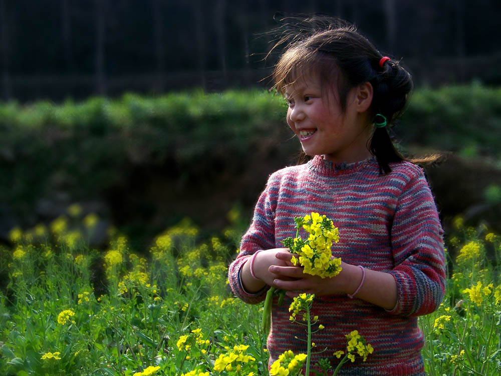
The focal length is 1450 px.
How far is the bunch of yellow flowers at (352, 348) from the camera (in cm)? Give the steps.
Endpoints: (359, 333), (337, 358)
Real span ≈ 5.0 cm
Apparent span = √((359 − 337)² + (358 − 333)²) = 33 px
Distance from the camera = focal length × real span ÷ apparent span = 1450 × 5.0 ÷ 33 = 219.7 cm
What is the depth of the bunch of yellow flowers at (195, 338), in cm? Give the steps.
Endpoints: (176, 342), (209, 342)
Real span ≈ 5.2 cm
Apparent span = 209 − 176 = 33 px
Distance from the camera = focal length × real span ÷ apparent span = 1450 × 5.2 ÷ 33 = 228.5 cm
